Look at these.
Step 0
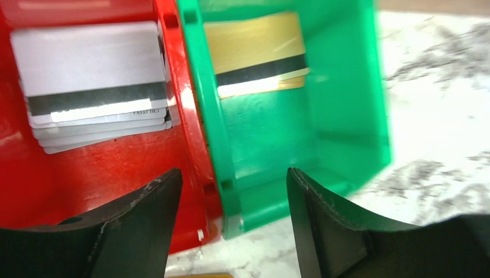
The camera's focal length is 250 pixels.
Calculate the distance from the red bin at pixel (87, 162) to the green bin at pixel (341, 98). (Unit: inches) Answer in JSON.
{"value_in": 7.9}
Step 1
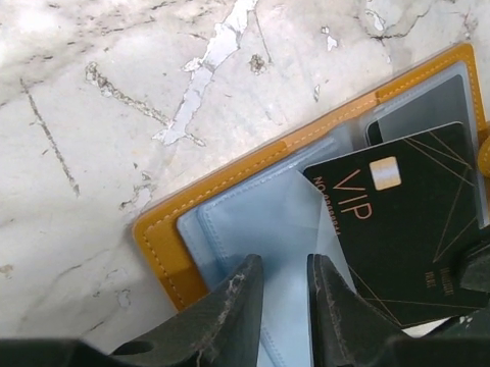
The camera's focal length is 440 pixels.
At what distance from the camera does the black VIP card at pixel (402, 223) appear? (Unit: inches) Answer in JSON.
{"value_in": 6.0}
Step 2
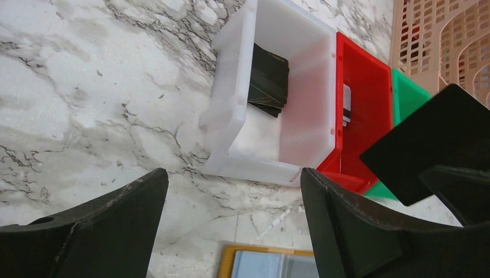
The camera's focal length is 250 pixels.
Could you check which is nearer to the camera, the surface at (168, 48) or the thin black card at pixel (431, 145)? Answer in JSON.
{"value": "thin black card at pixel (431, 145)"}
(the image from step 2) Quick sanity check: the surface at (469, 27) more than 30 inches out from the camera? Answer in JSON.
{"value": false}
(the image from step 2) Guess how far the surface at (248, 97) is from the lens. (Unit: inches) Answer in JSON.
{"value_in": 11.3}
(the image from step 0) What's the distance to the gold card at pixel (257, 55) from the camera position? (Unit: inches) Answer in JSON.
{"value_in": 8.3}
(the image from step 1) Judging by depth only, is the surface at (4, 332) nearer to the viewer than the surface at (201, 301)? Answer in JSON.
{"value": false}
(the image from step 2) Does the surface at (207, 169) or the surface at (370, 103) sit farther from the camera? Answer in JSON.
{"value": "surface at (370, 103)"}
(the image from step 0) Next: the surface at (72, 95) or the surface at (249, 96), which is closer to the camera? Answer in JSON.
{"value": "surface at (72, 95)"}
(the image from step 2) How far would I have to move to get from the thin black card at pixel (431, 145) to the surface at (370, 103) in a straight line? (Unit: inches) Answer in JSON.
{"value_in": 8.0}
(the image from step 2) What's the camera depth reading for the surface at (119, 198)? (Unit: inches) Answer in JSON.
{"value_in": 3.7}
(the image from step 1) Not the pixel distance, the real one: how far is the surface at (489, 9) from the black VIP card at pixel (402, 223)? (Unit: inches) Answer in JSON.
{"value_in": 4.5}
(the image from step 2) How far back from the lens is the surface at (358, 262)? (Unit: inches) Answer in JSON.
{"value_in": 3.0}
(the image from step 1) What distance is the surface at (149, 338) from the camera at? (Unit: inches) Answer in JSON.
{"value_in": 3.1}
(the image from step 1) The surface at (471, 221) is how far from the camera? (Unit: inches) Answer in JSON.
{"value_in": 5.9}
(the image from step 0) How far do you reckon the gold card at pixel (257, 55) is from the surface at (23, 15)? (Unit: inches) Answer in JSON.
{"value_in": 6.2}
